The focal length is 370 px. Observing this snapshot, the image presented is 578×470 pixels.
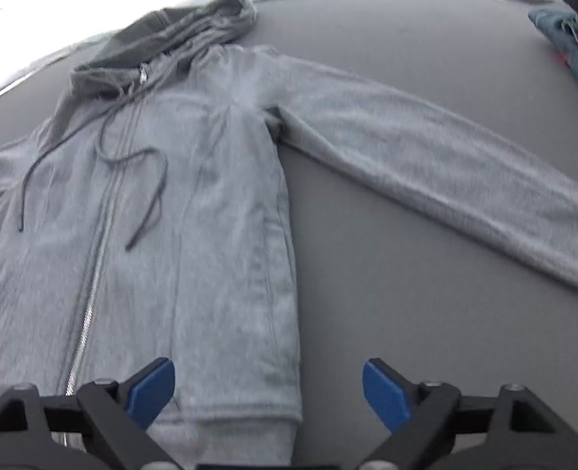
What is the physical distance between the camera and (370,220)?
0.26m

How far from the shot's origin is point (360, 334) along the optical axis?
0.717 feet

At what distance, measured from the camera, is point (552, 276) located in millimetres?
204

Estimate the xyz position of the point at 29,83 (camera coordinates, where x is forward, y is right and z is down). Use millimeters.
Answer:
(600, -534, -335)

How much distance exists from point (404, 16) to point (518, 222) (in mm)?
287

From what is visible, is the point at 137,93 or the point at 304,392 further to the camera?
the point at 137,93

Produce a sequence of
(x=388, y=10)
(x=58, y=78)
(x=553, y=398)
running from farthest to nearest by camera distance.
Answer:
(x=58, y=78), (x=388, y=10), (x=553, y=398)

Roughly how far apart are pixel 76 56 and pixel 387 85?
0.59m

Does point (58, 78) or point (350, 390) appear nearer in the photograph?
point (350, 390)

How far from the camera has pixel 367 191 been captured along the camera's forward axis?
267 mm

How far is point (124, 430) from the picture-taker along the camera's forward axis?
6.4cm

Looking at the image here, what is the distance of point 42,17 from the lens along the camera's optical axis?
1.865 ft

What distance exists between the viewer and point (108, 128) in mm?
368

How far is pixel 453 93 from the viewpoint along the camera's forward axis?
0.29 m

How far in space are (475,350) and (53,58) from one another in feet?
2.87

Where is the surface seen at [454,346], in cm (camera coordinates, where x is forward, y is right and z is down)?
(20.0, 9.9, 6.4)

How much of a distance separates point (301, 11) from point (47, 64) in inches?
22.55

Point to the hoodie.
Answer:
(174, 205)
